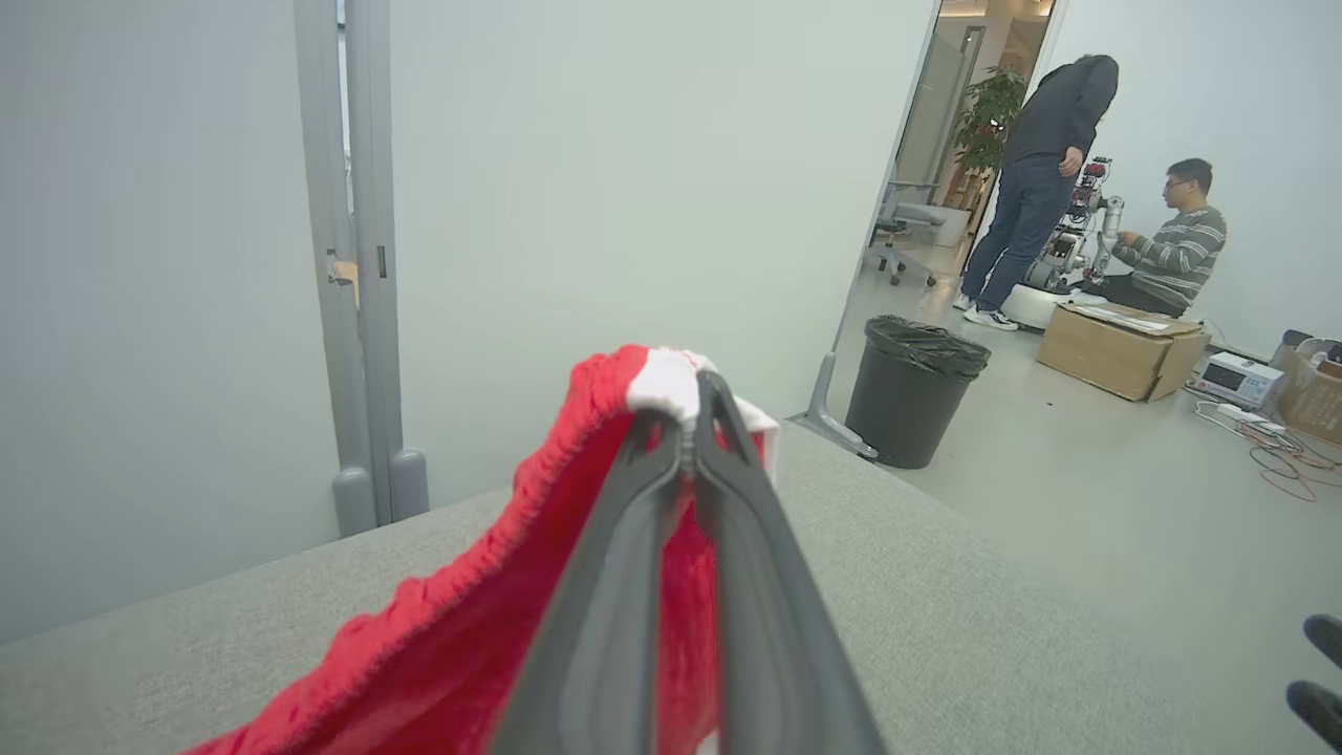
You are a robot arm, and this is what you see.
Prompt: Estimate, in the real 3D scene, the distance from the cardboard box to the black bin.
Response: About 1.90 m apart.

Prompt: Which of the cardboard box and the black bin is at the front, depth-wise?
Response: The black bin is in front.

Prompt: Tell me if the black bin is wider than 0.1 m. Yes or no?
Response: yes

